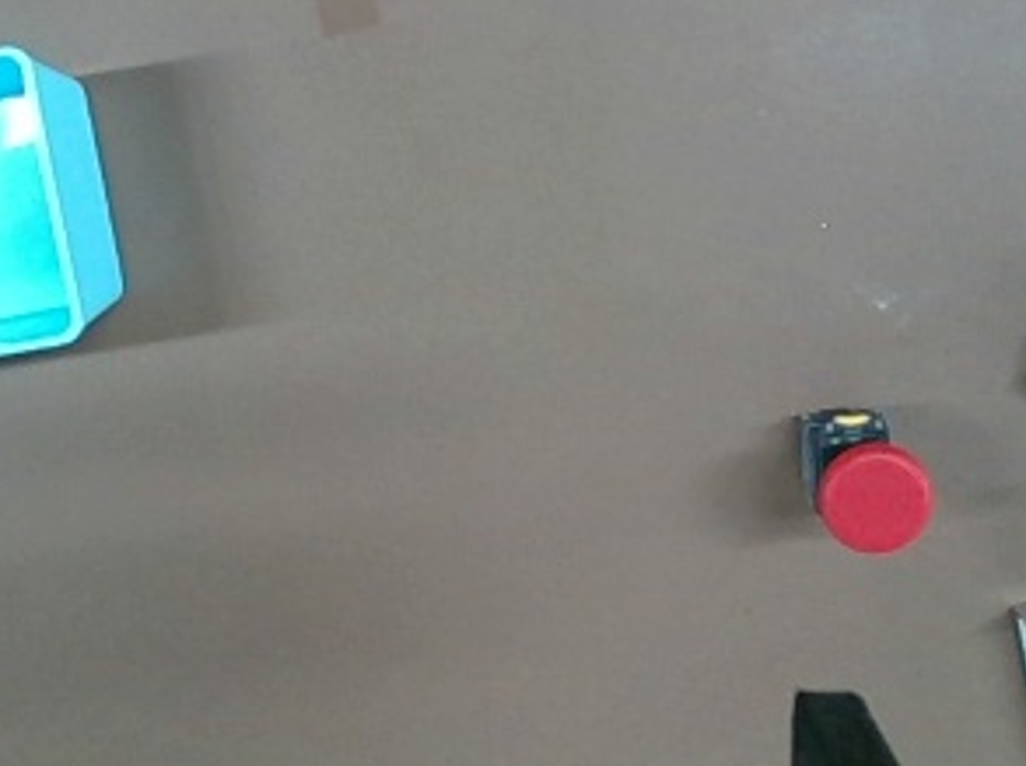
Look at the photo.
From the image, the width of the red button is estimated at 40 mm.
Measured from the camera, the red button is 466 mm away.
